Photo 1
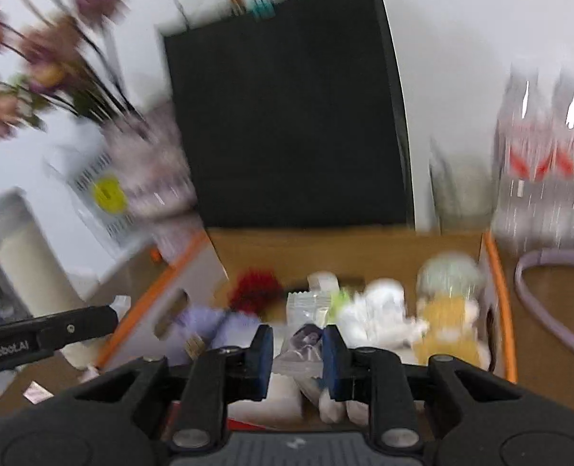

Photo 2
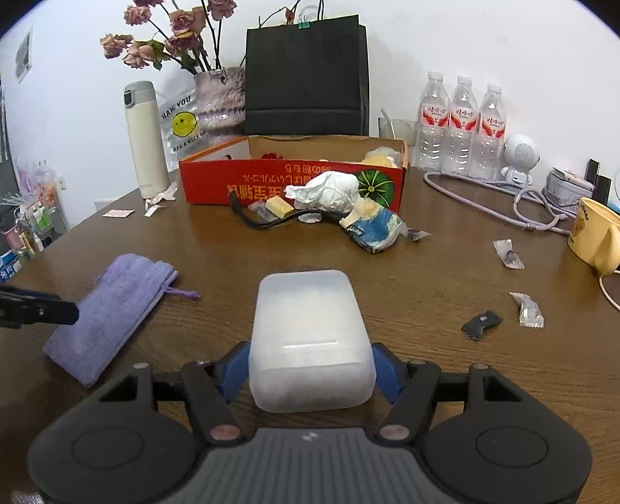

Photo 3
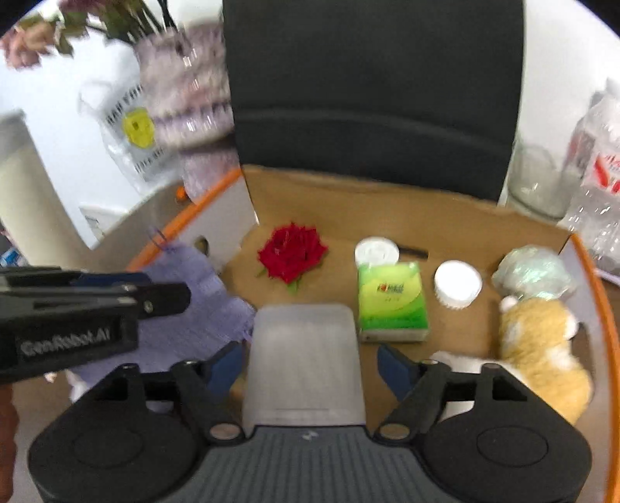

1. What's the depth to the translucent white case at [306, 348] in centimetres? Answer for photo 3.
Maybe 16.2 centimeters.
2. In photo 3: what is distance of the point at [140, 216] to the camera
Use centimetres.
Maybe 38.1 centimeters.
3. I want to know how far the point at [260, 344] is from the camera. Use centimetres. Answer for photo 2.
Depth: 11.8 centimeters.
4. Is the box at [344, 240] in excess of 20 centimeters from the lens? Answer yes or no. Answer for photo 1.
yes
